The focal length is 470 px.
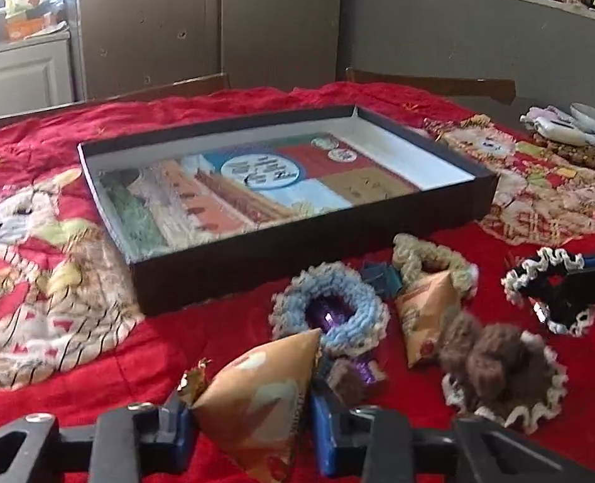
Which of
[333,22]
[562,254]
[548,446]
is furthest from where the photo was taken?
[333,22]

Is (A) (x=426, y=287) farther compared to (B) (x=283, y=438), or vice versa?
(A) (x=426, y=287)

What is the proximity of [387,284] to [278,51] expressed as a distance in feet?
4.673

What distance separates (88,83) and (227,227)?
46.90 inches

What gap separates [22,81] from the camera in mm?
1432

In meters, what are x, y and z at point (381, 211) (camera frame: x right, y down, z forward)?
(0.059, -0.021, 0.325)

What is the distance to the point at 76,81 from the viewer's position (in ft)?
5.073

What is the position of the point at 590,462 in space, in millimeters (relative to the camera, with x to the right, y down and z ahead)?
(155, 109, 187)

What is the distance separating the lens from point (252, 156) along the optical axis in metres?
0.460

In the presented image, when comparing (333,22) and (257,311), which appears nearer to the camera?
(257,311)

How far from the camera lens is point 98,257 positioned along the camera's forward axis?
0.307 meters

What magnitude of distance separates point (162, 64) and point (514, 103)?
1.028 meters

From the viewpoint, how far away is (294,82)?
1620 mm

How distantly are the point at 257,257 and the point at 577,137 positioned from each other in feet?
2.171

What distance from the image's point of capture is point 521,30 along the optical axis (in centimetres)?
106.5

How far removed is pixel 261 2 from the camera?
1.413m

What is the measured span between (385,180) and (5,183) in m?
0.376

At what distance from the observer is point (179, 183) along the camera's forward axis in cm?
40.1

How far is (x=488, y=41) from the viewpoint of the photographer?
3.855 ft

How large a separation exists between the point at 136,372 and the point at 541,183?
47.9 centimetres

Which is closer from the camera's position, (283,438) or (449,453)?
(449,453)

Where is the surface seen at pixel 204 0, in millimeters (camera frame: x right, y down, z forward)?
(-275, -767, 1318)

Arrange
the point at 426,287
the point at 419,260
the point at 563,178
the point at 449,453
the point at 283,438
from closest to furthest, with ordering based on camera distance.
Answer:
the point at 449,453 < the point at 283,438 < the point at 426,287 < the point at 419,260 < the point at 563,178
